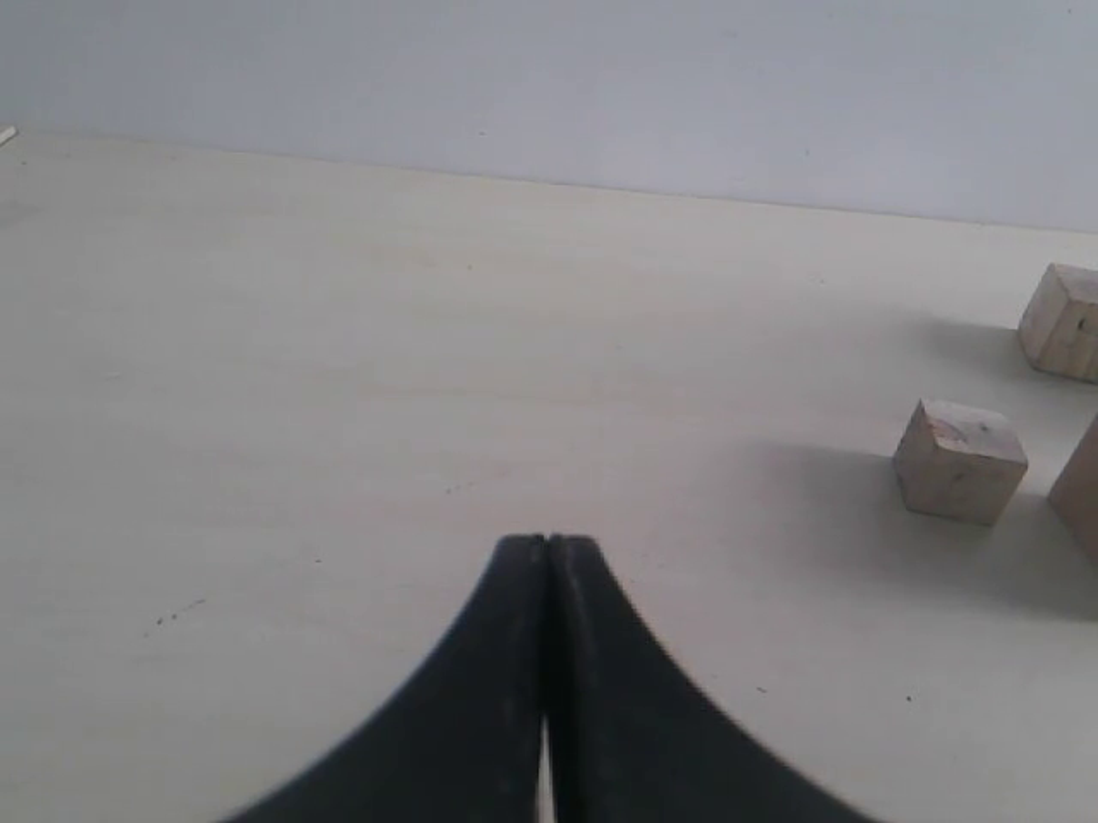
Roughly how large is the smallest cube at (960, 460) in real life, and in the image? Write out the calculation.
True size ≈ 5.3 cm
Edges: (948, 516), (972, 408)
Size in pixels = √((972 − 948)² + (516 − 408)²) = 111 px
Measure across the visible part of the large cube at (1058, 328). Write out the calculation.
True size ≈ 6.6 cm
Edges: (1058, 264), (1058, 374)
Size in pixels = 374 − 264 = 110 px
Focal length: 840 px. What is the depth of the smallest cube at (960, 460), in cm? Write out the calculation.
Distance from the camera = focal length × true size / size in pixels = 840 × 5.3 / 111 = 40.1 cm
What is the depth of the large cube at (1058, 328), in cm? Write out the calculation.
Distance from the camera = focal length × true size / size in pixels = 840 × 6.6 / 110 = 50.4 cm
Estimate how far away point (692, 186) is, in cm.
68.5
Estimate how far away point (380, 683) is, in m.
0.30
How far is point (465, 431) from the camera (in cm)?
41.7
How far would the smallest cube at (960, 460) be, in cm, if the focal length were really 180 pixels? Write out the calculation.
Distance from the camera = focal length × true size / size in pixels = 180 × 5.3 / 111 = 8.6 cm
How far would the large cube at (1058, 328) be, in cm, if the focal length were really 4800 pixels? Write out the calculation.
Distance from the camera = focal length × true size / size in pixels = 4800 × 6.6 / 110 = 288.0 cm
